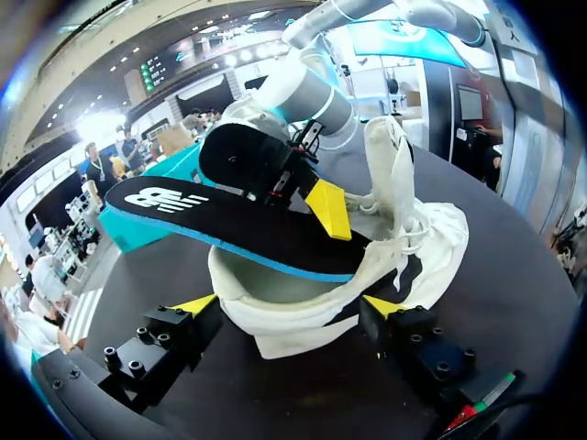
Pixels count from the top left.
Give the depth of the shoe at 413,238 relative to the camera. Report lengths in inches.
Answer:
about 5.1 inches
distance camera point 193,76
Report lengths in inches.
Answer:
about 159.1 inches
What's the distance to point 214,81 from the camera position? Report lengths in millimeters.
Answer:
about 4304 millimeters
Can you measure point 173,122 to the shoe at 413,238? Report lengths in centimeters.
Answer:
about 666.3 centimeters
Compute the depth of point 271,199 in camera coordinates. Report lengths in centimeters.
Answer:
about 18.3 centimeters
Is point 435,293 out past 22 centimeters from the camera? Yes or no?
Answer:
no
